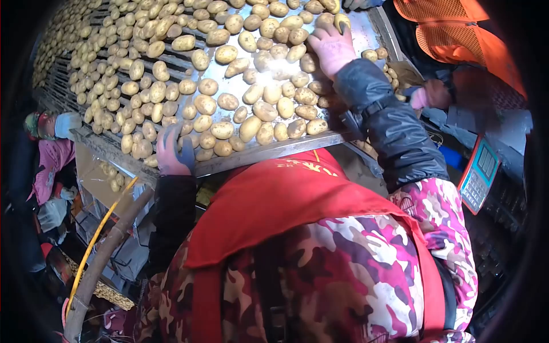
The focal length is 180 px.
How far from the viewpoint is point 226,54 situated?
0.992 feet

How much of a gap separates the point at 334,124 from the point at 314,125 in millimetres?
49

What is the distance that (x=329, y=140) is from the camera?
15.37 inches

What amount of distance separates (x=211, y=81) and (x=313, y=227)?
358 mm

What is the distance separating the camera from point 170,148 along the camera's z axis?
31.3 cm

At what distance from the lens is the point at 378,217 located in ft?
0.455

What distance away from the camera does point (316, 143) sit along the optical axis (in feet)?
1.288

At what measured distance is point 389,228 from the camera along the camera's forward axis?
124mm

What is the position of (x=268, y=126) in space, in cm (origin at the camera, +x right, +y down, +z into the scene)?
(-0.2, -11.0, 39.8)

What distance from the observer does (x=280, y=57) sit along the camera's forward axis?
0.325 meters

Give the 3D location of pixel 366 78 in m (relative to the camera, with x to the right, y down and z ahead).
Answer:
(0.163, -0.160, 0.230)

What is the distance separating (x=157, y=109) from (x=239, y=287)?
42.7 cm

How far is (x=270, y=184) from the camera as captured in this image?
0.208 meters

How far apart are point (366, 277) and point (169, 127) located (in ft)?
1.314

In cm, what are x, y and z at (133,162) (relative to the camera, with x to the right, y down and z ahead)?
(-38.3, -3.5, 38.6)

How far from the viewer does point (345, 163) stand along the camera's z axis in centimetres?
119.3
